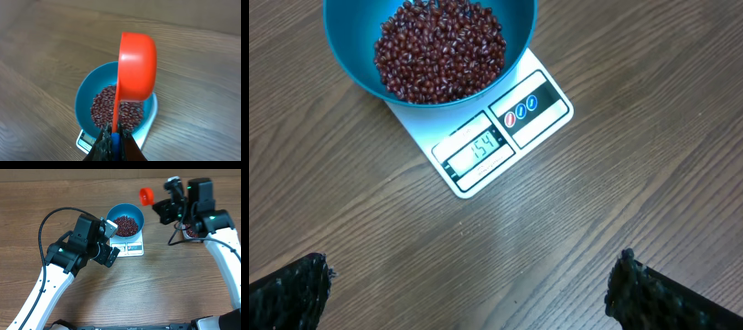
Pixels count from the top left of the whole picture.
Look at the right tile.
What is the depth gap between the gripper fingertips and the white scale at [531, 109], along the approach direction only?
Roughly 23.0 centimetres.
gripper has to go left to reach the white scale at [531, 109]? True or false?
False.
